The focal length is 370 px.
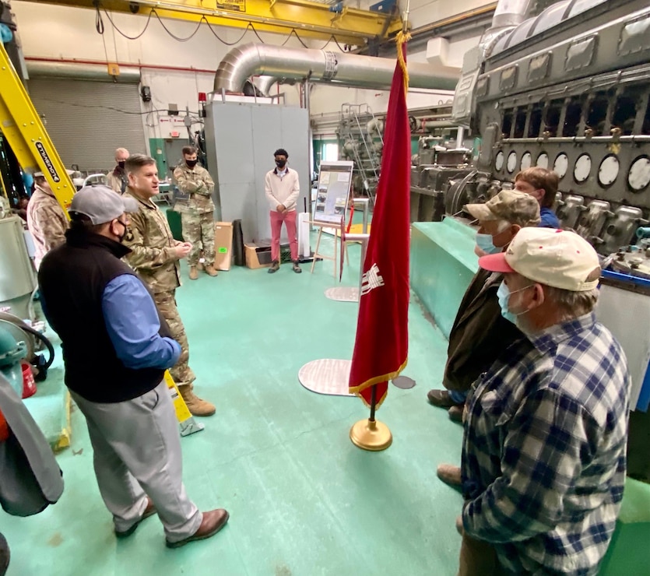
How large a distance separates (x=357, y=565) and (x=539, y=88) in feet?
13.8

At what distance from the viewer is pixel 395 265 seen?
2055mm

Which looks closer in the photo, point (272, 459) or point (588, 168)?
point (272, 459)

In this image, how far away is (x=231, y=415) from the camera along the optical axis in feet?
8.77

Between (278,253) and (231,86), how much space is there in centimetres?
378

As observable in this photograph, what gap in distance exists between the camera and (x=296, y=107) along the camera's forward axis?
6.09 metres

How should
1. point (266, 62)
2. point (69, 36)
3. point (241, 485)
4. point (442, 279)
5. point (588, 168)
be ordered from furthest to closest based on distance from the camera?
point (69, 36) → point (266, 62) → point (442, 279) → point (588, 168) → point (241, 485)

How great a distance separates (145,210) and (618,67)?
3.45 meters

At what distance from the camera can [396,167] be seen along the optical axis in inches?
75.5

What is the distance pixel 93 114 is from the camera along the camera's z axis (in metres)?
10.7

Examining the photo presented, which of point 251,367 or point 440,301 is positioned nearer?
point 251,367

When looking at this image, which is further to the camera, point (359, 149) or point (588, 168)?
point (359, 149)

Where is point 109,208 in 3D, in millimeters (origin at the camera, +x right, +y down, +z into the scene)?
(-795, -294, 1348)

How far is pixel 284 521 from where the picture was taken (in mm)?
1903

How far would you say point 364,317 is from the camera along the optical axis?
2154 mm

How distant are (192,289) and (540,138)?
14.5ft

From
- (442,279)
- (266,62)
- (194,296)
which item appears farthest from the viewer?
(266,62)

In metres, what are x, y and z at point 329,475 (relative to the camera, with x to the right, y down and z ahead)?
(0.03, 1.11, 2.17)

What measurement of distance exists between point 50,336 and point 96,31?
10902 millimetres

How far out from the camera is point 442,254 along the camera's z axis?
12.3ft

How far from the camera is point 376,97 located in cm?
1176

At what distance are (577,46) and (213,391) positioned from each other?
13.3ft

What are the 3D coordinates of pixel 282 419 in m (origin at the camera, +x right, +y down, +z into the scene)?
(-0.30, 0.94, 2.63)
